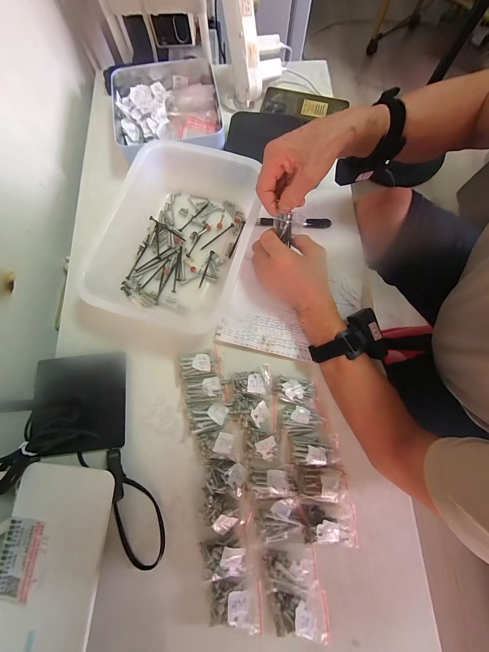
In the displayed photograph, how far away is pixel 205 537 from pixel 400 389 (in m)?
0.40

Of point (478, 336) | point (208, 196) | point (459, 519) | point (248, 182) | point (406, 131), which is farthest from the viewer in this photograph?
point (208, 196)

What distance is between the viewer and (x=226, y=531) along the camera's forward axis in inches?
11.49

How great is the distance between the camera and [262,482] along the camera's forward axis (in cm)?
30.5

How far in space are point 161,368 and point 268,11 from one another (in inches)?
53.66

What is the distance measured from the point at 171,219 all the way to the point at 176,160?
0.09 m

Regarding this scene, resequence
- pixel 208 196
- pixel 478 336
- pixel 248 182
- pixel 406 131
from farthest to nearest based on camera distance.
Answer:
1. pixel 208 196
2. pixel 248 182
3. pixel 406 131
4. pixel 478 336

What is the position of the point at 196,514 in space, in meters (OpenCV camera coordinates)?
(-0.060, 0.236, 0.301)

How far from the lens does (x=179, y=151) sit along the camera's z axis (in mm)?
378

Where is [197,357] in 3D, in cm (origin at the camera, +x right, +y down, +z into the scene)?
(-6.8, 4.6, 34.8)

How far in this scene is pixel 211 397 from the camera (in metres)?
0.34

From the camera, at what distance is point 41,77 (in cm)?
43.2

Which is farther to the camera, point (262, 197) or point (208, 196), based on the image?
point (208, 196)

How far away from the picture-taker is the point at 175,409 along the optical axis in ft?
1.12

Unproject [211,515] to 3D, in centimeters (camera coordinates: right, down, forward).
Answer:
(-3.9, 22.9, 29.1)

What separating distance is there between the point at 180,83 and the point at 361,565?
84.3 centimetres

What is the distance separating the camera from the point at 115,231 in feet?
1.31

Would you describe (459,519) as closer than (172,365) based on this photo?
Yes

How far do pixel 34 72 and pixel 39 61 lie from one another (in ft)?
0.09

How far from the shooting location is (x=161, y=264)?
0.40m

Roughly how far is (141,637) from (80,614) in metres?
0.07

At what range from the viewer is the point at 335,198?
431mm
